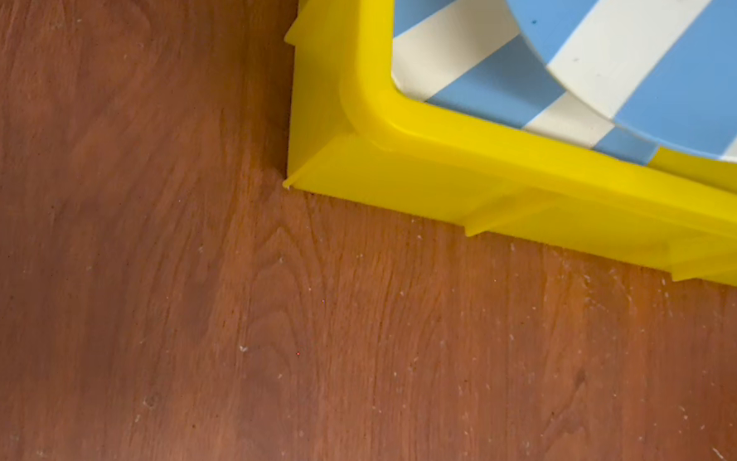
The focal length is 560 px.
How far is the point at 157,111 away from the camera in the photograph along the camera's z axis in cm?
23.8

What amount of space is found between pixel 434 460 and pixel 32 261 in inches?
7.85

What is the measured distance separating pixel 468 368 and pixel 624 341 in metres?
0.114

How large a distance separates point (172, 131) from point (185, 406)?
4.38 inches

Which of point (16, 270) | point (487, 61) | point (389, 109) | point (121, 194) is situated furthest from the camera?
point (487, 61)

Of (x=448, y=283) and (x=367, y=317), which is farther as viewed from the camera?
(x=448, y=283)

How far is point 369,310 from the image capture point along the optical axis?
0.885 ft

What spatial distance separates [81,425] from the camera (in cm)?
19.5

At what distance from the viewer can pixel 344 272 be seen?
0.878 ft

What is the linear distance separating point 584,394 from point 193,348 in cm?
22.1

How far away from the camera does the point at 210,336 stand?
0.228 metres

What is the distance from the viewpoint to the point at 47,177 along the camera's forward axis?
209mm

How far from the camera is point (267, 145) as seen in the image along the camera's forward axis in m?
0.261

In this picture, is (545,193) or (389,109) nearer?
(389,109)

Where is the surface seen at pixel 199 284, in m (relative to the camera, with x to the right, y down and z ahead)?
(-0.074, 0.022, 0.231)

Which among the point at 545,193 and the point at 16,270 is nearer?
the point at 16,270

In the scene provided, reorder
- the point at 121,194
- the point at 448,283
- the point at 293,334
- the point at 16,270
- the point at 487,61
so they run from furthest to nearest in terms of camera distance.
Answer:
the point at 448,283 > the point at 487,61 > the point at 293,334 > the point at 121,194 > the point at 16,270

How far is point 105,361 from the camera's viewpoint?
0.205 metres

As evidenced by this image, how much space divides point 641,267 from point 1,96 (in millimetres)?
357

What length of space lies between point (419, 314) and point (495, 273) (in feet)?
0.178

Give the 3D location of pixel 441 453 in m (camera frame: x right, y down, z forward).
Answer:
(0.033, 0.103, 0.273)

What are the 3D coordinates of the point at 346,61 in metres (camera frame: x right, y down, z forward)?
(-0.009, -0.048, 0.182)

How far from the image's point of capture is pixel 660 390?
357mm
